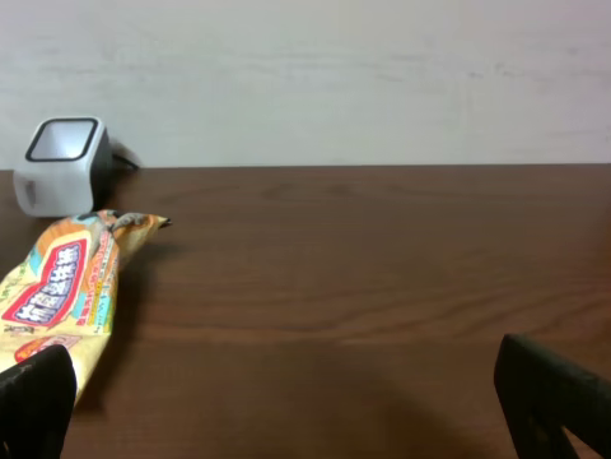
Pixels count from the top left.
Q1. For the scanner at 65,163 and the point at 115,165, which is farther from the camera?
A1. The point at 115,165

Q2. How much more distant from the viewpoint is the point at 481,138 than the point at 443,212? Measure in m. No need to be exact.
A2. 0.11 m

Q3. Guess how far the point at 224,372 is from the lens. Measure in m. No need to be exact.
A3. 0.29 m

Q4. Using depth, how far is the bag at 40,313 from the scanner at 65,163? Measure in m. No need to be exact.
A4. 0.22 m

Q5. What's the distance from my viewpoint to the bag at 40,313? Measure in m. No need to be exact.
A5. 0.29 m

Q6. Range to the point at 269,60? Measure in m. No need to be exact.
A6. 0.53 m

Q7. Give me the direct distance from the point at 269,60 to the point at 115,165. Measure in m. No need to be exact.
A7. 0.27 m

